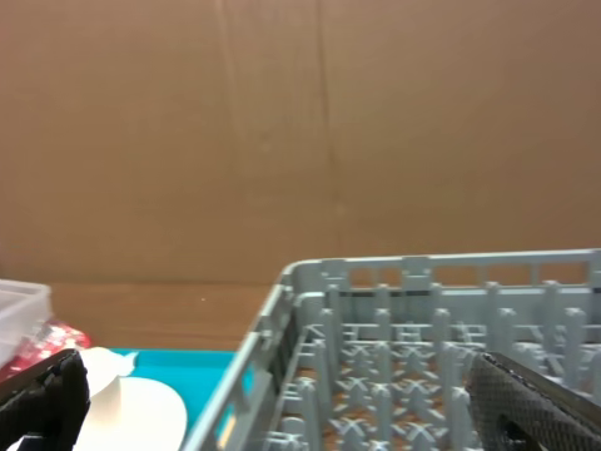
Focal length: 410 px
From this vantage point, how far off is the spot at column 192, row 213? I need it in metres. 0.698 m.
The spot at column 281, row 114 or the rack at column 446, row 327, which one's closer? The rack at column 446, row 327.
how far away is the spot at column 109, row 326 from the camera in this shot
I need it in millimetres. 617 mm.
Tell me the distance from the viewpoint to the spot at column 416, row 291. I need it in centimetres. 47.8 cm.
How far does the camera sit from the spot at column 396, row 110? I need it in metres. 0.564 m.
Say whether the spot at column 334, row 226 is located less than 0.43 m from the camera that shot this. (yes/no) No.
